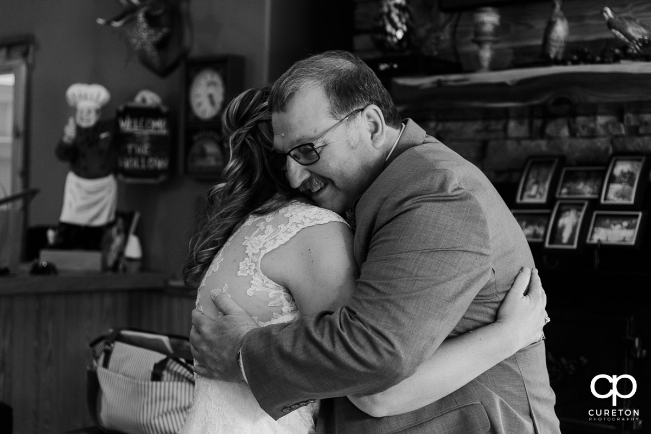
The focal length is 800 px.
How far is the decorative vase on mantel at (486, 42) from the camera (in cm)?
315.8
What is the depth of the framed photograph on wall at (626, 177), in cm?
279.3
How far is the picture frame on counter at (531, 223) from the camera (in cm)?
292.8
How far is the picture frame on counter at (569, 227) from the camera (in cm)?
283.4
